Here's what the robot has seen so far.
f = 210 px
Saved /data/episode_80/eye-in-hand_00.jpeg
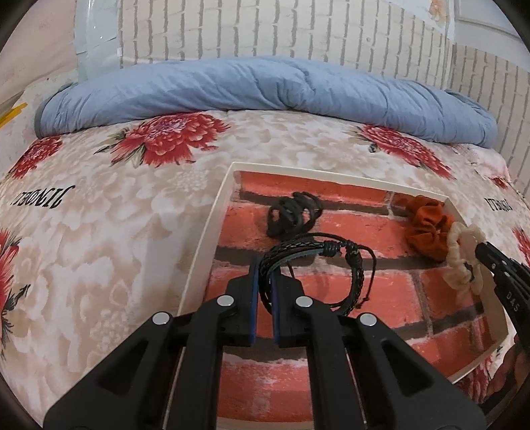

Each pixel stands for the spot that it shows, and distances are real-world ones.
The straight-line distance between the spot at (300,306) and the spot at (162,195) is 22 centimeters.
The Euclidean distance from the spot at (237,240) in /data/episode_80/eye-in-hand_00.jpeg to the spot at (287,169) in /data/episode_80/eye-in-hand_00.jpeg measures 10 centimeters.
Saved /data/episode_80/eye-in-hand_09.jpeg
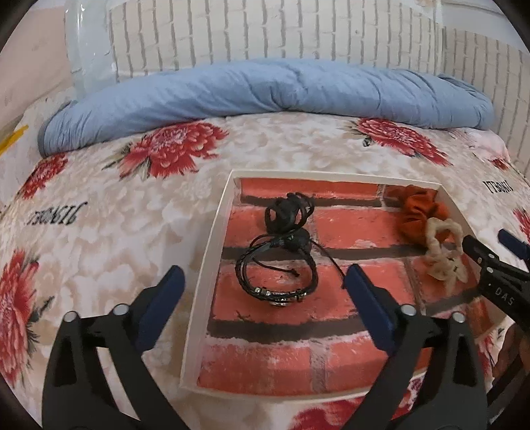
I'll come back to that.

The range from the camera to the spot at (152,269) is 19 centimeters.
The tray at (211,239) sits 18 centimeters from the camera.
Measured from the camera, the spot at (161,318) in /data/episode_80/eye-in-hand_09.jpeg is 8 centimeters away.
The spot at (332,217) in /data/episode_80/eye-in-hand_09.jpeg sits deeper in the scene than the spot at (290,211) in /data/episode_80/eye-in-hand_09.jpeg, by 5 centimeters.
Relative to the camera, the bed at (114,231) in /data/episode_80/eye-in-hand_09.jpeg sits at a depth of 22 centimeters.
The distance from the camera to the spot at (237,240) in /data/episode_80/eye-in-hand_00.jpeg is 19 centimeters.
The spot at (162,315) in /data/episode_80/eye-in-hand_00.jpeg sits 6 centimeters from the camera.
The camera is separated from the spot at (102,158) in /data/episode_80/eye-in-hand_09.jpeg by 40 centimeters.
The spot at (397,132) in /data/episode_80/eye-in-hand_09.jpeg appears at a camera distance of 47 centimeters.
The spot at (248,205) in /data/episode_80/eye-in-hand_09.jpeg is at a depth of 25 centimeters.
